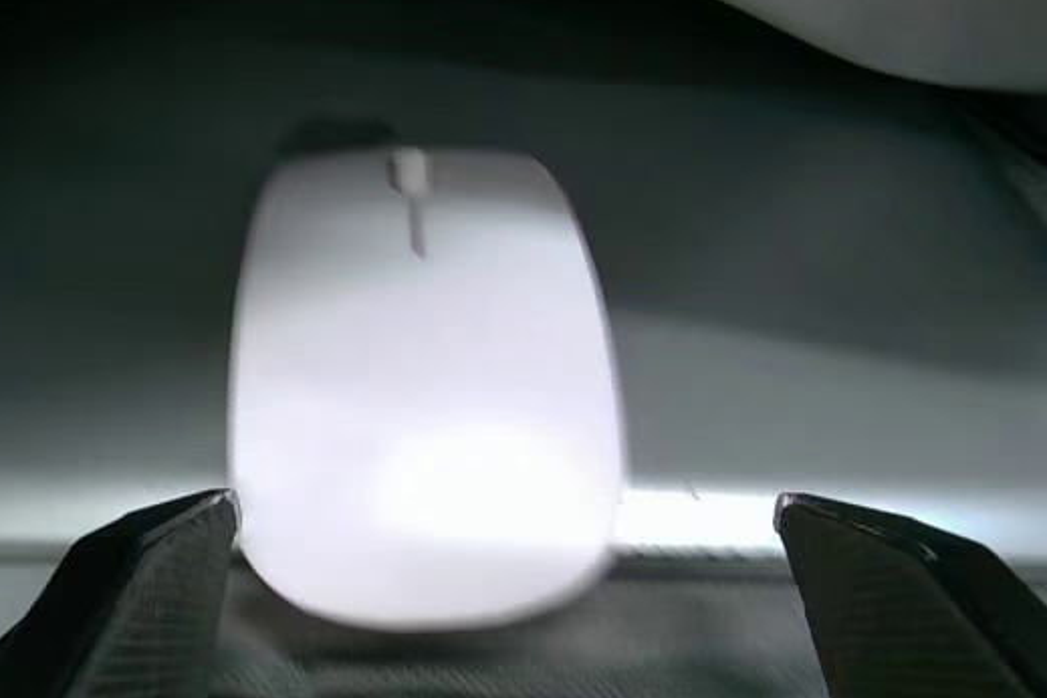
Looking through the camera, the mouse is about 108 millimeters away.
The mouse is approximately 54 millimeters in width.
